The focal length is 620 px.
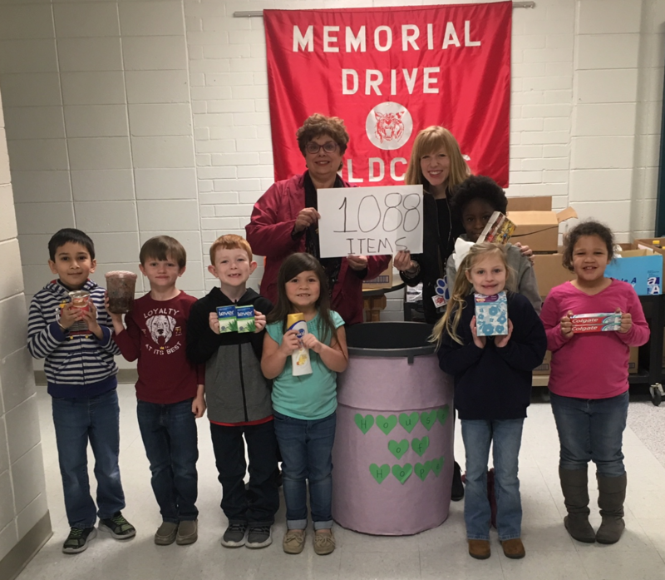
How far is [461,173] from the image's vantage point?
2.44 m

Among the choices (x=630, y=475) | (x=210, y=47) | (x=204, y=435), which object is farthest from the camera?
(x=210, y=47)

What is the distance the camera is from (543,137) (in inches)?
168

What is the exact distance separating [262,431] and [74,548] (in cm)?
85

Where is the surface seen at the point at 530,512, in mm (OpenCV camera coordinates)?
(816, 913, 2535)

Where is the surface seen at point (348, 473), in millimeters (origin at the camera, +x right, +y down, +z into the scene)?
(62, 702, 2355)

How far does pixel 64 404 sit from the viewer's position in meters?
2.29

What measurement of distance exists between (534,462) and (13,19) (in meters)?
4.25

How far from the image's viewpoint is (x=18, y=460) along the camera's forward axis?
7.41ft

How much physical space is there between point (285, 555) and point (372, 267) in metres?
1.15

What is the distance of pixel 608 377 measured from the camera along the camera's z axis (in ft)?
7.11

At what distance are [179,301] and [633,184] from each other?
3.40 m

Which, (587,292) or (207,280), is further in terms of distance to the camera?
(207,280)

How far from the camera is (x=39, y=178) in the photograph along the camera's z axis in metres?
4.36

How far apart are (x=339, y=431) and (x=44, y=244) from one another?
10.1 feet

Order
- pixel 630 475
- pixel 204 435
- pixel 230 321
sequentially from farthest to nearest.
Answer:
pixel 204 435
pixel 630 475
pixel 230 321

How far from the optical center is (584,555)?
2.22m

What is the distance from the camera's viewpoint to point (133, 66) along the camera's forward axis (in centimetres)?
420

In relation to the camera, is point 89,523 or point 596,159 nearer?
point 89,523

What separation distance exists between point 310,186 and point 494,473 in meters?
1.31

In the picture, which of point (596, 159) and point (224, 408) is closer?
point (224, 408)

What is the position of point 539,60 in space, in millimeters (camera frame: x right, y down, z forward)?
(1396, -1550, 4164)

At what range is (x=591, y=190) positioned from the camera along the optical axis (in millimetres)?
4285
